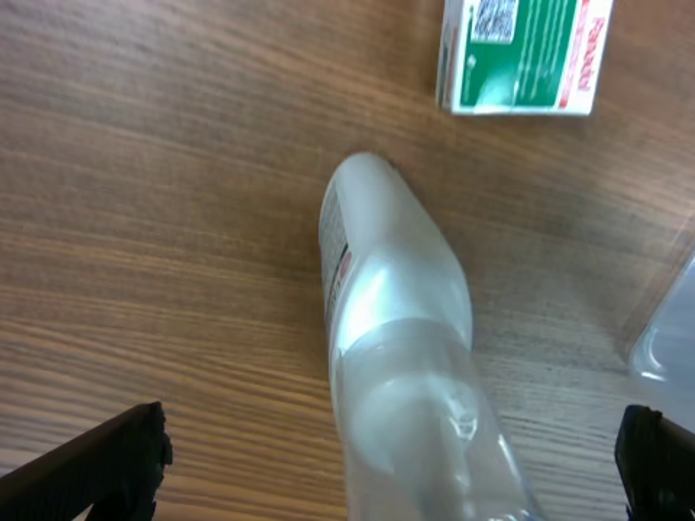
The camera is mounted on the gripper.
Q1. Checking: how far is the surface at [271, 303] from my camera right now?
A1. about 20.4 cm

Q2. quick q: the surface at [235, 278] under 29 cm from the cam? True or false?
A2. true

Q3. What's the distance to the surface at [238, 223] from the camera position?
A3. about 18.9 cm

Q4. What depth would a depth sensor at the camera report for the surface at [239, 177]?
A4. about 18.2 cm

